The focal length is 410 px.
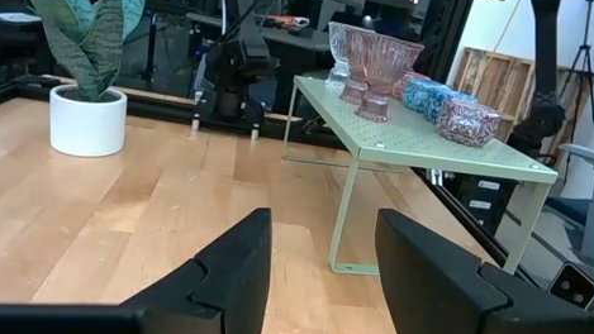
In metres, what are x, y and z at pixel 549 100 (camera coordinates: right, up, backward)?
(0.486, 0.129, -0.798)

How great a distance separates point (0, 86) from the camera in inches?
26.40

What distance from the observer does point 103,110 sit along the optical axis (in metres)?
0.519

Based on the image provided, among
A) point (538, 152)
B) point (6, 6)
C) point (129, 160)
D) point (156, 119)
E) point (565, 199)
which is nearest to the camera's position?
point (129, 160)

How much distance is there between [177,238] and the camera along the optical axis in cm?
41.3

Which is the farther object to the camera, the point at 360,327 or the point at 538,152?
the point at 538,152

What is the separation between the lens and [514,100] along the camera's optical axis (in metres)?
3.626

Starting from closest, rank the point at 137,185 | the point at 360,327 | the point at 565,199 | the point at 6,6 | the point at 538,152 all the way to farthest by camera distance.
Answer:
the point at 360,327 < the point at 137,185 < the point at 538,152 < the point at 565,199 < the point at 6,6

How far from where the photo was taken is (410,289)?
0.085 m

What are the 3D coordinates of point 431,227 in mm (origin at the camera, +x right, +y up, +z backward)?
(181, -81, -562)

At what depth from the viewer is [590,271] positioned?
0.411 meters

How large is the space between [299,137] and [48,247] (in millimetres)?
501

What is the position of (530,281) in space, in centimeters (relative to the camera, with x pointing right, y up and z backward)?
(26.2, -12.9, -47.1)

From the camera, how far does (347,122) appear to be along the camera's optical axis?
0.439 meters

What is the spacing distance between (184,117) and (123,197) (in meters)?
0.302

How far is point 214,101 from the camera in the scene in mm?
762

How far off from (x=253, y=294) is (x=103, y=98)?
0.573 m

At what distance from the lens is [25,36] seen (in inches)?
68.95

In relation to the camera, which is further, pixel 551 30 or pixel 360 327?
pixel 551 30

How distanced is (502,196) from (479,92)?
123.99 inches

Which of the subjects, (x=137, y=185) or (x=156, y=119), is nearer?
(x=137, y=185)

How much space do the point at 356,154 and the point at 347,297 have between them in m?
0.133

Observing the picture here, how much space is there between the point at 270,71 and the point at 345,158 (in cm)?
20.7
